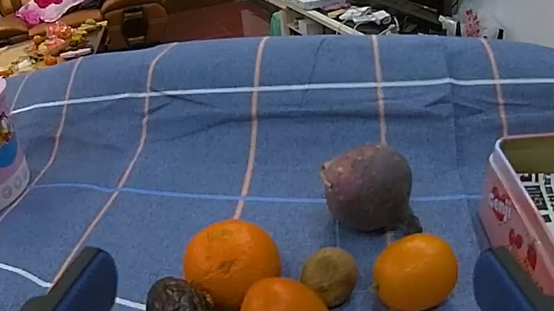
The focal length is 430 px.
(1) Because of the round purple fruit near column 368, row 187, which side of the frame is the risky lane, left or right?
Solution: Right
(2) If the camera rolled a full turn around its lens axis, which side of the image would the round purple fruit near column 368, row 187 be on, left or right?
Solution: Right
